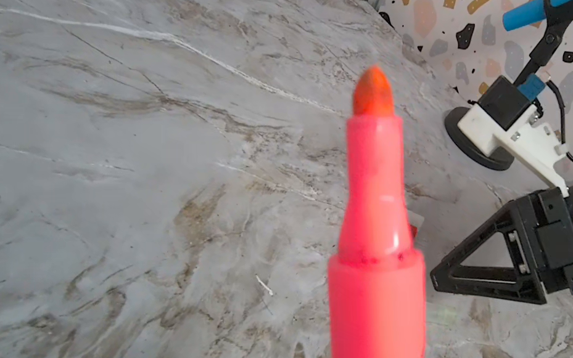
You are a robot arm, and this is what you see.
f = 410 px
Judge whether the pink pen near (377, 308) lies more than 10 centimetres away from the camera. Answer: No
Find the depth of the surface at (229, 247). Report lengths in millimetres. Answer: 324 millimetres
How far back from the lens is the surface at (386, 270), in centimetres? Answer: 5.6 centimetres
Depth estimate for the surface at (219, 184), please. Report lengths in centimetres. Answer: 36.4 centimetres
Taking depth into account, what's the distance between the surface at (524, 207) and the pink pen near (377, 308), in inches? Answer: 9.2 inches
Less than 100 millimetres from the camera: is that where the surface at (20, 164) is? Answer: No
